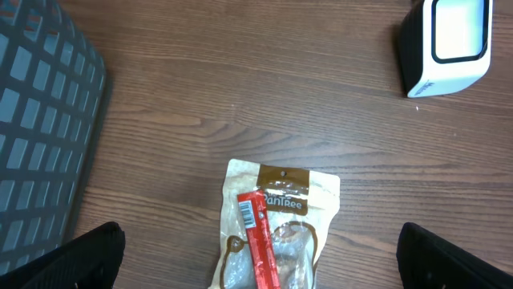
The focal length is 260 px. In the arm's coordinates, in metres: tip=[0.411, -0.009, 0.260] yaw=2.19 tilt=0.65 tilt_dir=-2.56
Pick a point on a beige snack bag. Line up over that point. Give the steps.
Beige snack bag: pixel (301, 191)
Going straight down, the gripper lands at: (250, 209)
Offset right in the image ≈ 0.068 m
Offset up in the image ≈ 0.023 m
Image right, in the arm's axes = (cos(yaw), sin(yaw)) = (cos(2.19), sin(2.19)) = (-0.580, 0.814)
Image up, in the arm's axes = (-sin(yaw), cos(yaw)) = (-0.814, -0.580)
Move = offset right · image right + offset up · image up = 0.068 · (-0.580, 0.814) + 0.023 · (-0.814, -0.580) = (-0.058, 0.042) m
Goal = tip + move = (0.411, -0.009) + (-0.058, 0.042) = (0.353, 0.033) m
Length of the move = √((-0.058)² + 0.042²) = 0.072 m
Already lined up (within 0.02 m)? 0.072 ≥ 0.02, so no
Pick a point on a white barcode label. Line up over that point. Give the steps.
White barcode label: pixel (244, 205)
Going straight down, the gripper lands at: (250, 209)
Offset right in the image ≈ -0.007 m
Offset up in the image ≈ 0.005 m
Image right, in the arm's axes = (cos(yaw), sin(yaw)) = (cos(2.19), sin(2.19)) = (-0.580, 0.814)
Image up, in the arm's axes = (-sin(yaw), cos(yaw)) = (-0.814, -0.580)
Move = offset right · image right + offset up · image up = -0.007 · (-0.580, 0.814) + 0.005 · (-0.814, -0.580) = (0.000, -0.009) m
Goal = tip + move = (0.411, -0.009) + (0.000, -0.009) = (0.411, -0.018) m
Length of the move = √(0.000² + (-0.009)²) = 0.009 m
Already lined up (within 0.02 m)? 0.009 < 0.02, so yes
